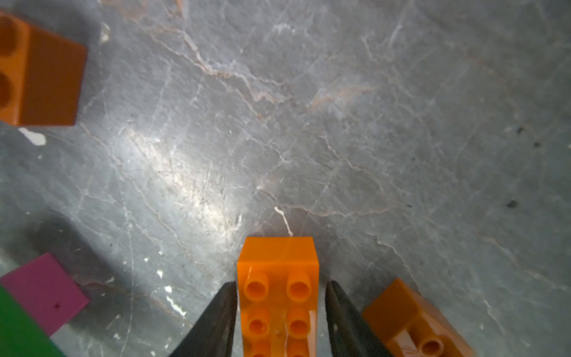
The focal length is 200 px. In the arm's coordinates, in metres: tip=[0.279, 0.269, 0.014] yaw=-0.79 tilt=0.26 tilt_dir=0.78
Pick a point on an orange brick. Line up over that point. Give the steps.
Orange brick: at (277, 253)
Going straight down, the gripper lands at: (281, 292)
Gap right in the image ~ -0.002 m
Gap up in the image ~ 0.024 m
Image right, in the arm's axes = (cos(yaw), sin(yaw)) = (cos(-0.79), sin(-0.79)) = (0.704, -0.710)
Image up, in the arm's axes = (-sin(yaw), cos(yaw)) = (0.710, 0.704)
Move = gap right * image right + gap up * image up = -0.002 * (0.704, -0.710) + 0.024 * (0.710, 0.704) = (0.016, 0.018) m
Target = tip + move = (0.279, 0.269) + (0.016, 0.018) = (0.295, 0.287) m
Distance to move = sqrt(0.016**2 + 0.018**2) = 0.024 m
Already lined up (within 0.02 m)? 0.024 >= 0.02, so no
